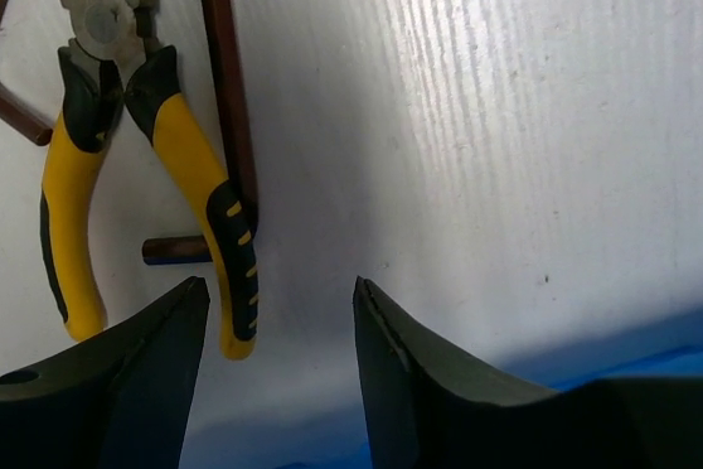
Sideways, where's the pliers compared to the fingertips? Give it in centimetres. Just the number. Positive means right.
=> -4.5
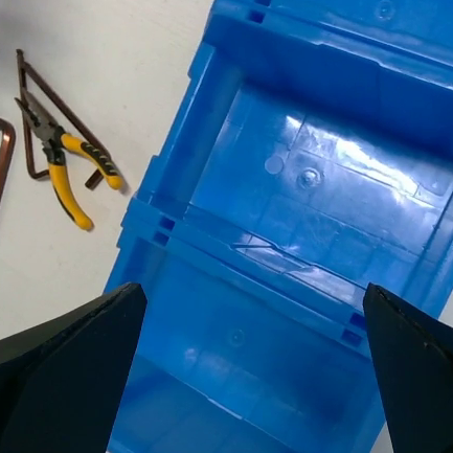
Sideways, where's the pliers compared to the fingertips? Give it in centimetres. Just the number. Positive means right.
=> -21.1
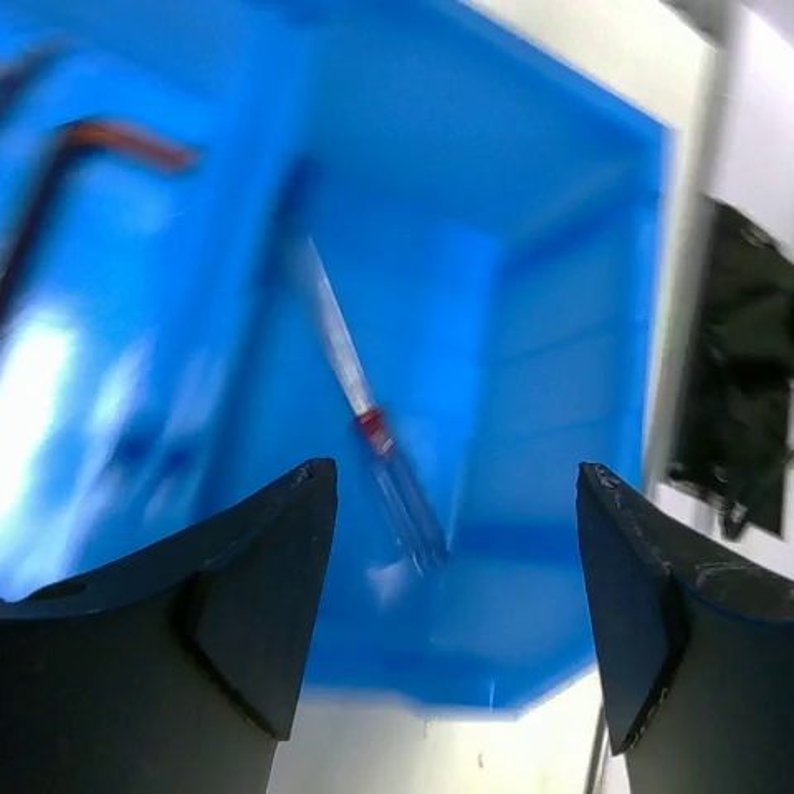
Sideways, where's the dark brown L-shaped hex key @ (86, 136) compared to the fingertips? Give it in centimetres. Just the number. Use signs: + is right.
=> -14.8
